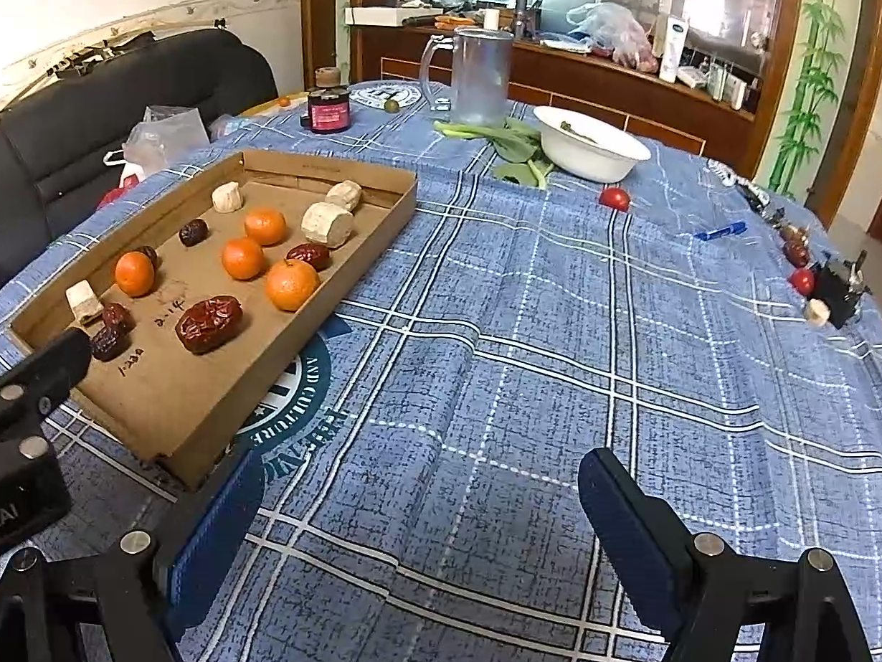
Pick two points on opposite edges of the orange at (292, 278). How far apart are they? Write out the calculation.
Actual size ~ 3.4 cm
Edge pixels: (273, 303), (306, 262)
Size in the image = sqrt((306 - 273)**2 + (303 - 262)**2) = 53 px
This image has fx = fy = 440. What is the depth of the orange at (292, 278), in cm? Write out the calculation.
Depth = focal length * actual size / size in the image = 440 * 3.4 / 53 = 28.2 cm
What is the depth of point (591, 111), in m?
0.926
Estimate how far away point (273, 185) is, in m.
0.425
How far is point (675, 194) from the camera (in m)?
0.474
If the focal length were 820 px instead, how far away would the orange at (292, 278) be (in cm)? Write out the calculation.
Depth = focal length * actual size / size in the image = 820 * 3.4 / 53 = 52.6 cm
